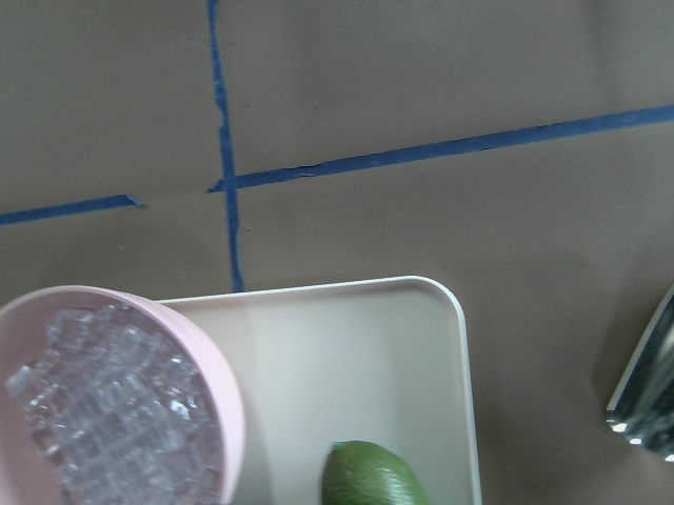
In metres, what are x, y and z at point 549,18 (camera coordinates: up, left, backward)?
(0.159, -0.145, -0.332)

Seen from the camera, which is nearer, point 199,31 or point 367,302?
point 367,302

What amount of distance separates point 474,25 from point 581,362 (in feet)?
0.80

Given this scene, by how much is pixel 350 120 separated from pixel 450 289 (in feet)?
0.47

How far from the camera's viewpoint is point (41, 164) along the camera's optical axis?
1.394 ft

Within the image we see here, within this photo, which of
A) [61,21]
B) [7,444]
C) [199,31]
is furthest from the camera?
[61,21]

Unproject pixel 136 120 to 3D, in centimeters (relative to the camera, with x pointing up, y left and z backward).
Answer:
(10.9, 16.7, -40.4)

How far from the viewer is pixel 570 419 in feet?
1.07

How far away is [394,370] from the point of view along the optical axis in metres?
0.33

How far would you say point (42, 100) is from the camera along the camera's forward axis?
0.42 meters

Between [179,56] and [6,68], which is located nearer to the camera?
[179,56]

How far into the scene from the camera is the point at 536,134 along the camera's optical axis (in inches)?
13.12

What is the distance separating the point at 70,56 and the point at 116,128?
0.259 ft

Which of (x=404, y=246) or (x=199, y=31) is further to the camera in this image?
(x=199, y=31)

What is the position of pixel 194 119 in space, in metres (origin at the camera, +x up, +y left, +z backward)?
(0.106, 0.115, -0.391)

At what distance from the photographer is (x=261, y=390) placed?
1.151ft

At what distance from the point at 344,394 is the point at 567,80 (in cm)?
26.5

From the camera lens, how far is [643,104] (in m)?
0.32

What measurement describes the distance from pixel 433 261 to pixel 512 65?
0.483 ft

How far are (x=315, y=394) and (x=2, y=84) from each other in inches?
15.05

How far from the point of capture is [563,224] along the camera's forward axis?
332mm

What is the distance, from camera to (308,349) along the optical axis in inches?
13.60

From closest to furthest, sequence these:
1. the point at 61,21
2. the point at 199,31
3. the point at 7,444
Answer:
the point at 7,444
the point at 199,31
the point at 61,21
